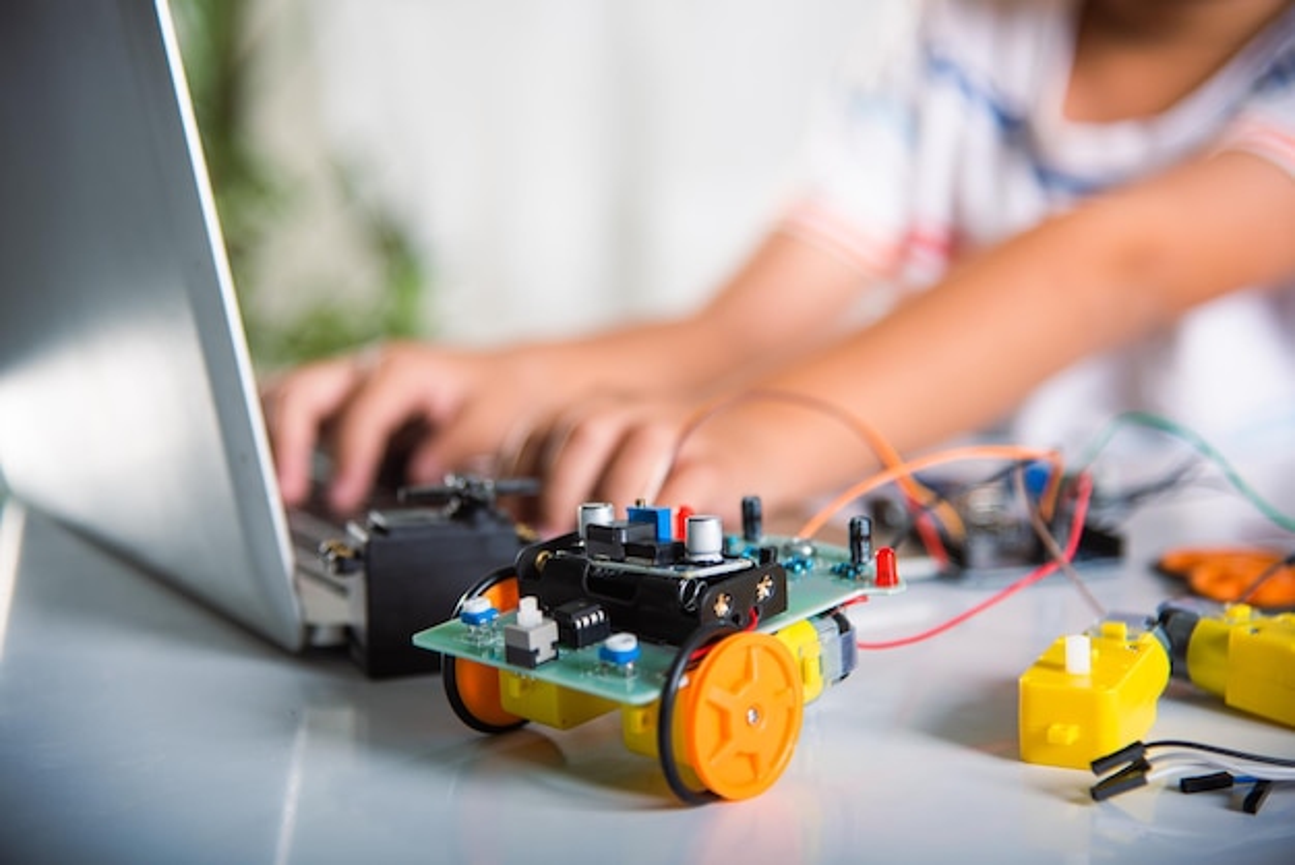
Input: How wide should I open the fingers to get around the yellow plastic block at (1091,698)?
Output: 2.3 centimeters
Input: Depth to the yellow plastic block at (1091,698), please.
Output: 34.3 centimeters
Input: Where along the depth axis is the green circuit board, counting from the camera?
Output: 33.5 centimeters
